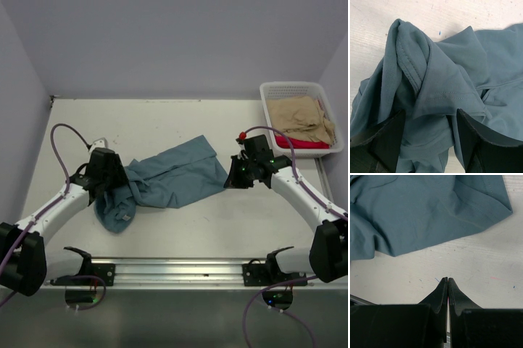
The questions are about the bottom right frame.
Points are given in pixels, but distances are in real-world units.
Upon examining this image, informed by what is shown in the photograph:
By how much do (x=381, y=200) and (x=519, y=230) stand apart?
9.21 inches

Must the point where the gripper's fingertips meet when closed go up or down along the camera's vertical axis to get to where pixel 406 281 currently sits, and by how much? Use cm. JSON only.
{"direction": "down", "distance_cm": 2.5}

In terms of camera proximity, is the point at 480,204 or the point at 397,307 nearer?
the point at 397,307

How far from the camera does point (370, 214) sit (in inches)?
11.12

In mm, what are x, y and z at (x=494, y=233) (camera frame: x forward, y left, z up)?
(199, -84, 40)

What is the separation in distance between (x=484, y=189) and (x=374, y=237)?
0.211 m

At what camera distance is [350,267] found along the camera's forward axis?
1.325ft

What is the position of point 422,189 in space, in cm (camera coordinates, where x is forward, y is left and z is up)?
(21.6, 2.2, 10.8)

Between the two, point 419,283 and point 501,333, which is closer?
point 501,333

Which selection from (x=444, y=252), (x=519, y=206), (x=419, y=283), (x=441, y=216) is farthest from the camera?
(x=419, y=283)

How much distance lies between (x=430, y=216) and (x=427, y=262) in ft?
0.281

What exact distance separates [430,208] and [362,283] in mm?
308

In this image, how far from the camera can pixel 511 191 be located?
16.9cm

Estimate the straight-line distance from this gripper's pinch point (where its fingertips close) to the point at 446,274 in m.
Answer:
0.118

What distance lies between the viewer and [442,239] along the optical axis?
237 mm

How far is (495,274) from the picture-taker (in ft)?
0.727

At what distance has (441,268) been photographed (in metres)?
0.266

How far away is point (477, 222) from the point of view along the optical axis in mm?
182

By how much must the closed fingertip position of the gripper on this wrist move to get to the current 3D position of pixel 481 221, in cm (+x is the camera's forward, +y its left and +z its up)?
(3.3, -4.6, 7.2)

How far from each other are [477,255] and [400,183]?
16.7cm

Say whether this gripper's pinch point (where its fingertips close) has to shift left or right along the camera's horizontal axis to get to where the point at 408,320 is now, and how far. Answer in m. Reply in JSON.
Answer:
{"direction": "left", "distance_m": 0.019}

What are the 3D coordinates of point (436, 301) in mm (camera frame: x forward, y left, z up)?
(85, 0, -24)

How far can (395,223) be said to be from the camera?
26.6 centimetres

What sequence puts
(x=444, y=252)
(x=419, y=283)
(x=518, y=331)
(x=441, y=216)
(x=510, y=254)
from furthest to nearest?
(x=419, y=283), (x=444, y=252), (x=441, y=216), (x=510, y=254), (x=518, y=331)

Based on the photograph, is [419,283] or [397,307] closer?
[397,307]

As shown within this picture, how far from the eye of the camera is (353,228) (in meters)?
0.279

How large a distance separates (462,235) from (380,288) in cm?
26.9
